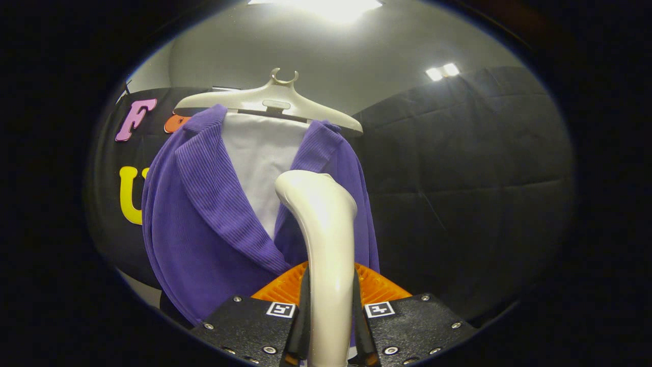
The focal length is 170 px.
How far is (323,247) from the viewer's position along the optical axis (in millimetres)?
119

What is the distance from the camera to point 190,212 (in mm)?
142

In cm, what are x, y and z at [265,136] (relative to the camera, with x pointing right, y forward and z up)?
(-9.4, 21.8, 8.9)

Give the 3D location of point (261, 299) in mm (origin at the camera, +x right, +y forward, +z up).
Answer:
(-38, 67, -70)

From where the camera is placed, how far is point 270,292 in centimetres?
8.3

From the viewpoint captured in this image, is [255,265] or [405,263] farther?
[405,263]

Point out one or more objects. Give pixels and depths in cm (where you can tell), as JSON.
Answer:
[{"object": "white inner panel", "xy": [260, 158], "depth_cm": 21.1}, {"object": "pale hanger", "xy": [275, 99]}, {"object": "black quilted booth wall", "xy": [458, 179], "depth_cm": 45.6}, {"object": "cream garment steamer", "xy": [323, 229], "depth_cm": 12.6}, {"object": "purple ribbed jacket", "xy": [203, 214], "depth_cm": 13.7}]

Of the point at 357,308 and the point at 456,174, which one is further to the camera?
the point at 456,174

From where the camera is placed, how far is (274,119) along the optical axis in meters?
0.226

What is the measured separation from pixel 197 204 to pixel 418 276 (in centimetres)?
72.7

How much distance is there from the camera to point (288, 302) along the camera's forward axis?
7.5 centimetres

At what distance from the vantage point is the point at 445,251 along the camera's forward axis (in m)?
0.457

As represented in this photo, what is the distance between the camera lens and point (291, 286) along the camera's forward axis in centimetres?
9.4

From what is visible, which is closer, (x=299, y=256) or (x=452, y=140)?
(x=299, y=256)

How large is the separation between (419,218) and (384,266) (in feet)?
0.989

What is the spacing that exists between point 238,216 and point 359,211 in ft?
0.589

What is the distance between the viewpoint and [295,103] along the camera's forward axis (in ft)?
0.869
